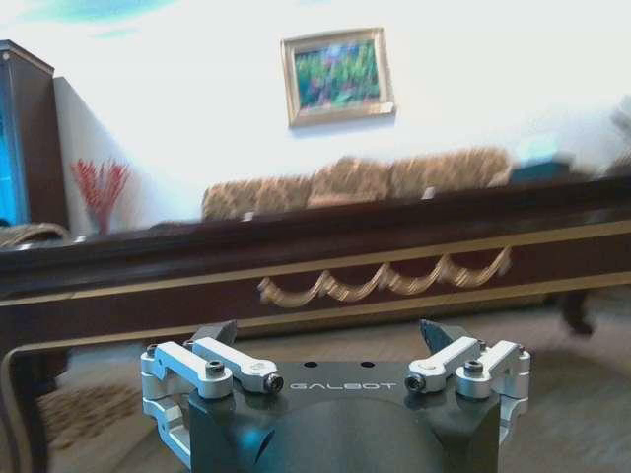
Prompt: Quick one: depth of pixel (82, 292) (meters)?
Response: Approximately 0.740 meters

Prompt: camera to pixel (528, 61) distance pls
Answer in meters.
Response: Approximately 2.825 meters

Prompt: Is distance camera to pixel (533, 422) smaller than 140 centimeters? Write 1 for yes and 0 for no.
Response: 1

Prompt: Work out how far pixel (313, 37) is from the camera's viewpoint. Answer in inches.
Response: Approximately 115.8 inches

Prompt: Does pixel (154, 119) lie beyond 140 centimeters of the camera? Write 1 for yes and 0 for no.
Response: 1

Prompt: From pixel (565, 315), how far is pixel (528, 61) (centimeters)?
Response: Approximately 223.3 centimeters

